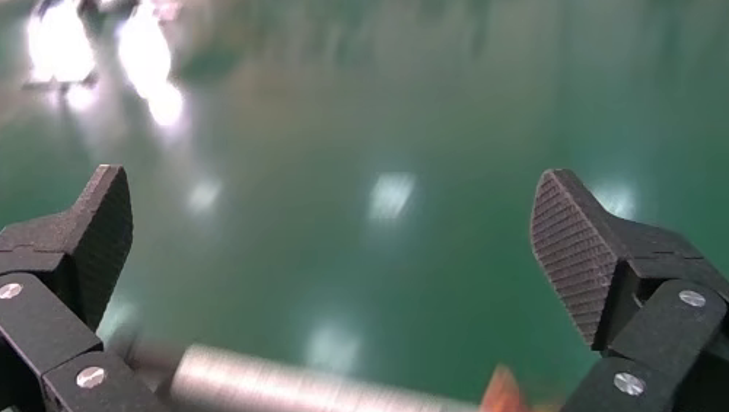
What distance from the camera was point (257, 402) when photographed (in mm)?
575

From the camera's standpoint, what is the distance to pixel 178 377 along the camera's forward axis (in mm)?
586

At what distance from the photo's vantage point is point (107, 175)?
0.461 ft

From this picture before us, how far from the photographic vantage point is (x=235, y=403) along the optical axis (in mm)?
577
